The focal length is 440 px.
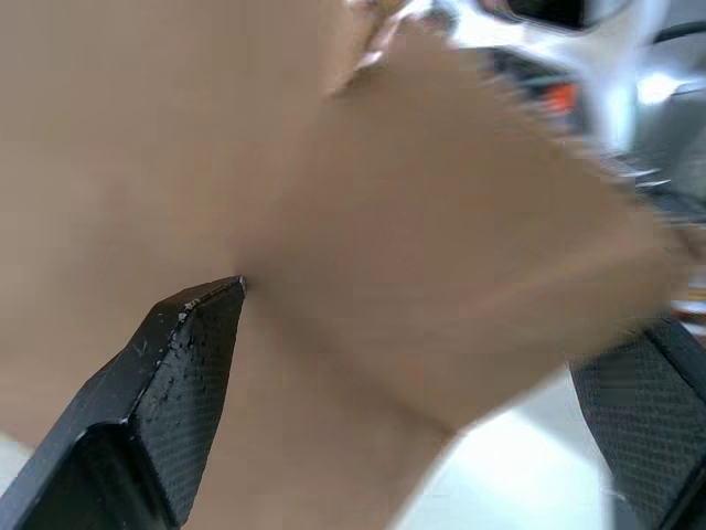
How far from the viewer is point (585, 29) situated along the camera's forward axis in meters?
0.135

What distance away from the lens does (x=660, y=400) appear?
65 millimetres

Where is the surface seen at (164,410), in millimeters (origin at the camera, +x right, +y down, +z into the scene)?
(-27, 21, 63)

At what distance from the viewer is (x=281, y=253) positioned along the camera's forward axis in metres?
0.091

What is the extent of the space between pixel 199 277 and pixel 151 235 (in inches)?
0.55

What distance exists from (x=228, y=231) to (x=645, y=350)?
0.080m

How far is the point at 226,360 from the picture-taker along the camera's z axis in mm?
87

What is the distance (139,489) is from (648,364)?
79 mm

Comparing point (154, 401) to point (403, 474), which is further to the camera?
point (403, 474)

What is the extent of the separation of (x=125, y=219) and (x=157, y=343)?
0.146ft

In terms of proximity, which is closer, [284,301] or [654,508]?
[654,508]

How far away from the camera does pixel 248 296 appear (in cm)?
9.8

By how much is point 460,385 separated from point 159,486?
0.188ft

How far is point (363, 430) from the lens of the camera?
0.106 m

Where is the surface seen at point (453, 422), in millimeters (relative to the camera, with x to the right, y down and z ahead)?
(24, 36, 100)

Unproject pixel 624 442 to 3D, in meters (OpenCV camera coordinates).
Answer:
(0.045, 0.029, 0.071)

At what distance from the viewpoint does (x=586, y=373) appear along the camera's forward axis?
8.1 centimetres

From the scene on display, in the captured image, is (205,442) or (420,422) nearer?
(205,442)

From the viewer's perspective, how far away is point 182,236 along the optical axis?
96 mm

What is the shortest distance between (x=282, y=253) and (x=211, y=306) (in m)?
0.019

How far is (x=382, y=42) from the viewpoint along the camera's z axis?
61 mm
